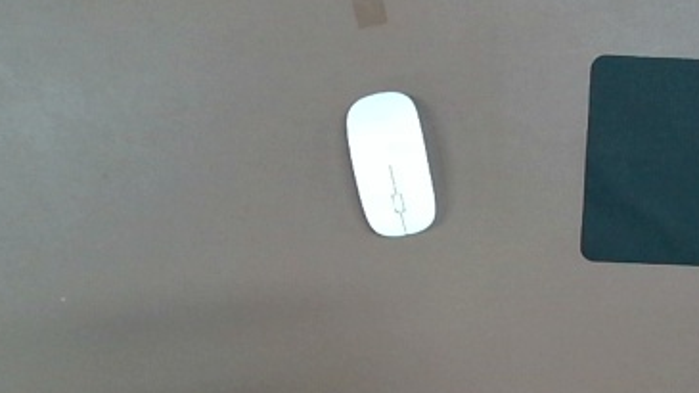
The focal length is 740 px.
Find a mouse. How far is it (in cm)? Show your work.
Pixel: (387, 150)
Edges: (376, 92), (404, 234)
Size in pixels = sqrt((404 - 376)^2 + (234 - 92)^2) = 145 px
True size: about 11.3 cm
Depth = focal length * true size / size in pixels = 740 * 11.3 / 145 = 57.7 cm
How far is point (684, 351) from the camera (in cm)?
60.9
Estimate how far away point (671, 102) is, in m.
0.585
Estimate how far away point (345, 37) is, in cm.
58.4
